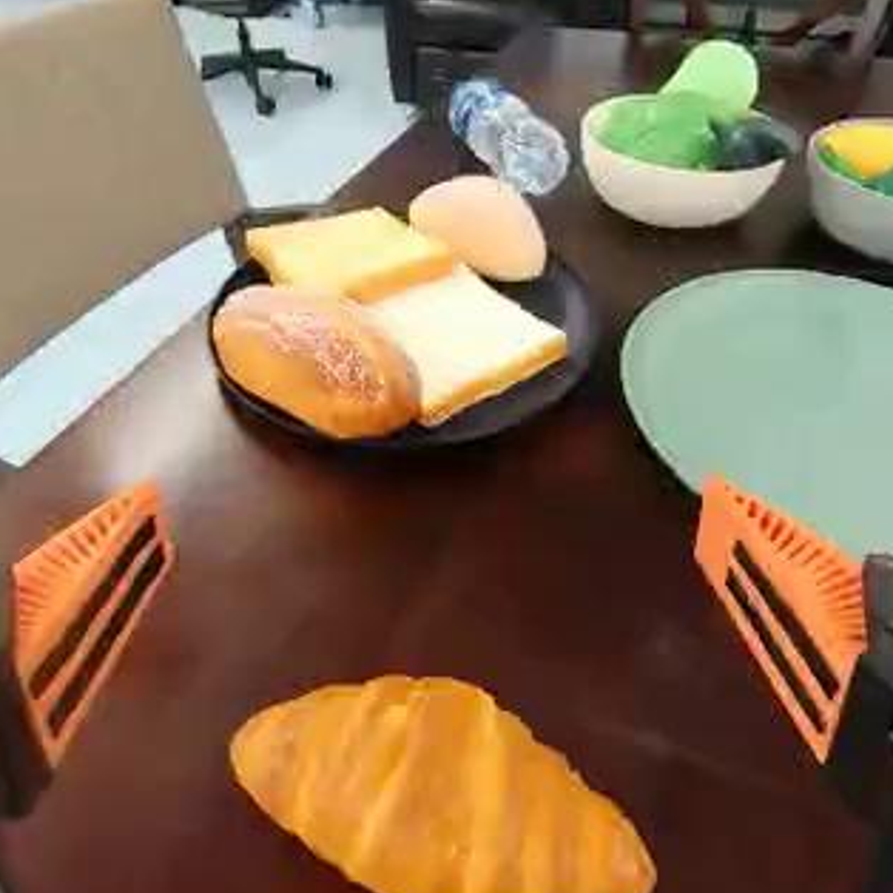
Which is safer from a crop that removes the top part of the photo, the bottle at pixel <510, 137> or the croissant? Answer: the croissant
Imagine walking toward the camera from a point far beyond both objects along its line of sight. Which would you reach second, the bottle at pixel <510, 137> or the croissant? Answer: the croissant
